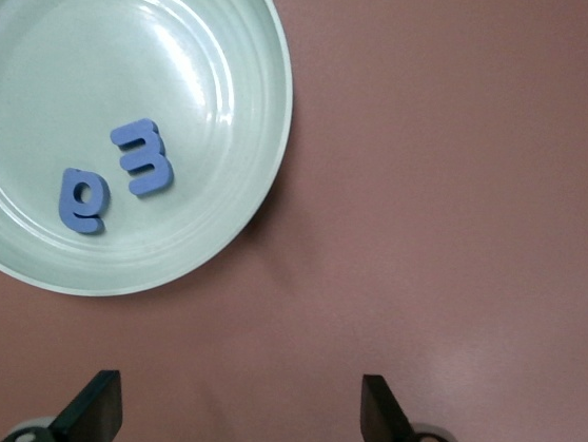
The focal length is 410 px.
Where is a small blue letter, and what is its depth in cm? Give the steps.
Pixel: (78, 213)
Edge pixels: (78, 232), (89, 172)
Apparent size = √((89 - 78)² + (232 - 172)²) = 61 px
Physical size ≈ 3.3 cm
Distance = focal length × physical size / apparent size = 410 × 3.3 / 61 = 22.2 cm
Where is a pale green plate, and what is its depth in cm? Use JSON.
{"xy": [40, 66], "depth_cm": 22.0}
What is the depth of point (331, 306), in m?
0.234
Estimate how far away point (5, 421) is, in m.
0.245
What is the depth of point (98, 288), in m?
0.208
